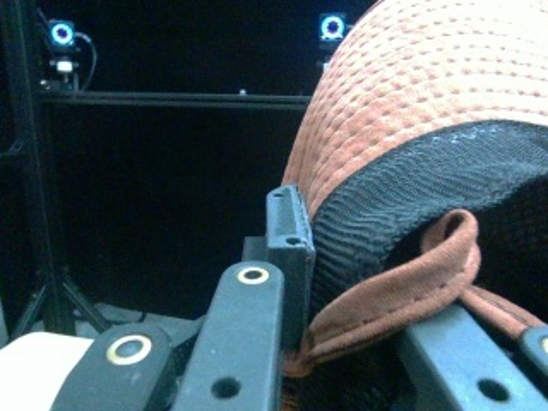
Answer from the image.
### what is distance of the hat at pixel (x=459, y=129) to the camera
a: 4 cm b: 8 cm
b

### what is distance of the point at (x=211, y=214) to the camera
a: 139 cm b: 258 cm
a

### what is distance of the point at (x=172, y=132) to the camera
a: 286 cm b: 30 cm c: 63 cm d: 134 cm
d

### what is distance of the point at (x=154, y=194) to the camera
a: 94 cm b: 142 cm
b

